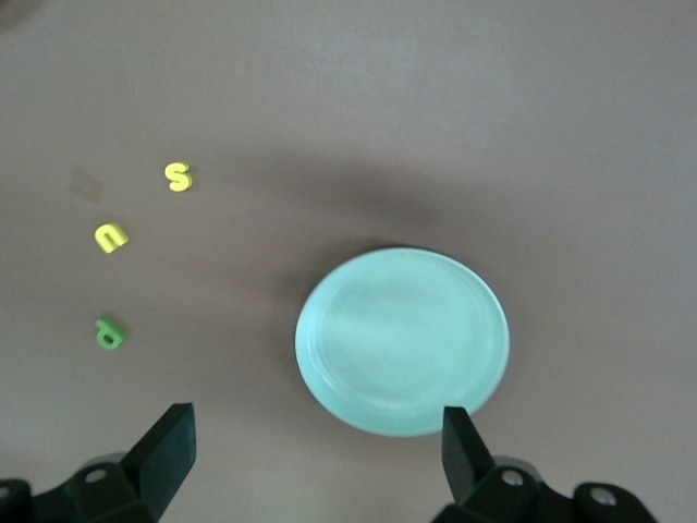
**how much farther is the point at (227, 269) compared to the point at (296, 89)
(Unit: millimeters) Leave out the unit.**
57

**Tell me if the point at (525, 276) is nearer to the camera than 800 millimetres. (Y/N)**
Y

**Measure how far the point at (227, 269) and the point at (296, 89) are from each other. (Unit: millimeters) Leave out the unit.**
180

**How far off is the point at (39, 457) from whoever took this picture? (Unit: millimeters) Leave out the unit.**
501

